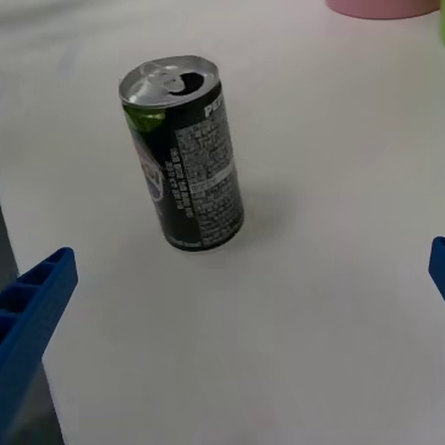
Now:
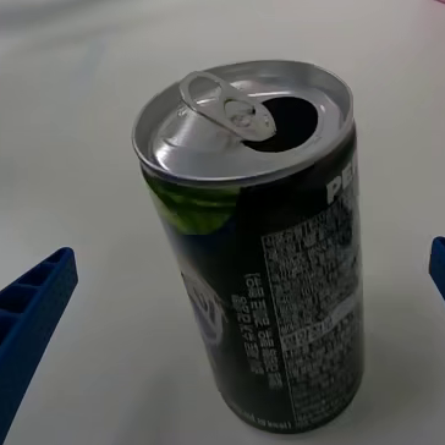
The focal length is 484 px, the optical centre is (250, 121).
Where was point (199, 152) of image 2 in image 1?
[149, 96]
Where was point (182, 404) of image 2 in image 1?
[144, 245]
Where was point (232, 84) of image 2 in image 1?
[166, 67]
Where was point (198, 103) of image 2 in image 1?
[149, 76]
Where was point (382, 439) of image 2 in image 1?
[248, 250]
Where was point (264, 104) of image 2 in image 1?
[180, 76]
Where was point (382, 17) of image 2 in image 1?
[290, 23]
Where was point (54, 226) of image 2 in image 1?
[56, 168]
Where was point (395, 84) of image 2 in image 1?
[290, 72]
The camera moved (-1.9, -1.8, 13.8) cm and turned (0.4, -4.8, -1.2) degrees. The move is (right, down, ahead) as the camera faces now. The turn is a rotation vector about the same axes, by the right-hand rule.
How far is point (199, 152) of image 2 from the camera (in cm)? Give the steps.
In image 1: (149, 96)
Lens distortion: small
Corrected for the turn = (149, 96) rotated by (-0.4, 4.8, 1.2) degrees = (191, 98)
Disparity in y = 98 - 152 = -54 px
Pixels from centre = 98 - 121 = -23 px
Depth = (focal length · move down - pixels from centre · move ahead) / disparity = (484 · (-1.8) - (-23) · 13.8) / (-54) = (-871.2 - (-317.4)) / (-54) = -553.8 / (-54) = 10.3 cm
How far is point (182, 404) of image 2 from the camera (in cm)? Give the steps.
In image 1: (144, 245)
Lens distortion: too large to triangulate
Depth by eye ≈ 16.0 cm
